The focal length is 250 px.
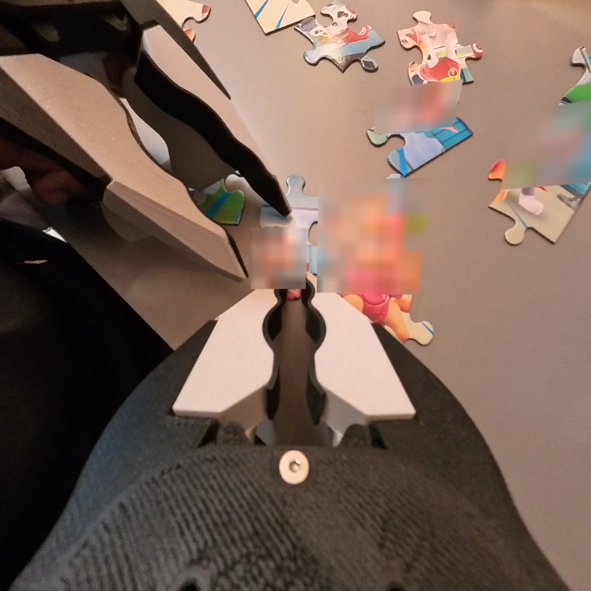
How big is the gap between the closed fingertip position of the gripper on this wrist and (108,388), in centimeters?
13.6

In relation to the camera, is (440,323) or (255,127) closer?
(440,323)

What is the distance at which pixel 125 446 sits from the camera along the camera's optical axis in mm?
57

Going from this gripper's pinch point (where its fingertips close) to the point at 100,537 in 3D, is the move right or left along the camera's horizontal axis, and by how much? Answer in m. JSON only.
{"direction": "left", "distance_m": 0.032}

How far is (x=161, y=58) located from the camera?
11.0cm

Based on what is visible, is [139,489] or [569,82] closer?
[139,489]

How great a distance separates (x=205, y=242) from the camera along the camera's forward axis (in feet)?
0.360

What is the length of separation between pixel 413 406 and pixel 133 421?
2.81 inches

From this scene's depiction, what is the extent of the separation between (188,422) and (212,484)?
1.8cm

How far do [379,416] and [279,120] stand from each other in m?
0.200

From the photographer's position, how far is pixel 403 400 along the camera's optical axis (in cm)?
6.7

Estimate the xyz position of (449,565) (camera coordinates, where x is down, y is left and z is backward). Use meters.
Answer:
(0.042, -0.024, -0.039)

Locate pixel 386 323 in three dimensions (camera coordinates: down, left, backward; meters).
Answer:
(0.017, -0.054, -0.149)

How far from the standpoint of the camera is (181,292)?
0.515ft

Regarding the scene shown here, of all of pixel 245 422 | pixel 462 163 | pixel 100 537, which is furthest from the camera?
pixel 462 163

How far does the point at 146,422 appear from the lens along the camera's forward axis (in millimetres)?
61

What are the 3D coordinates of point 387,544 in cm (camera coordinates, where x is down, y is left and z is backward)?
(4.1, -1.5, -4.1)

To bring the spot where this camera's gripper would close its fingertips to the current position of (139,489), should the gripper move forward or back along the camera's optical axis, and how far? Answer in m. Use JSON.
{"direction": "back", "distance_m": 0.106}

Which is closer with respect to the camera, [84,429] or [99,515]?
[99,515]

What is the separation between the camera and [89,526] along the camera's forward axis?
4.5 centimetres

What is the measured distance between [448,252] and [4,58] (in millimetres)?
206

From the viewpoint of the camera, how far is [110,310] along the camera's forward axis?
16.2 centimetres

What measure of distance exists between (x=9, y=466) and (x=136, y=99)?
18.5 cm

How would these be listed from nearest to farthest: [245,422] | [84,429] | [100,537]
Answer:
1. [100,537]
2. [245,422]
3. [84,429]

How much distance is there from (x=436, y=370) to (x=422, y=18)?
26.7cm

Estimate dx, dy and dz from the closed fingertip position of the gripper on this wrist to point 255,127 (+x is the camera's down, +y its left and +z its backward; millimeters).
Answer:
(-108, 29, -28)

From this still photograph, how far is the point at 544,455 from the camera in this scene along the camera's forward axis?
0.132 m
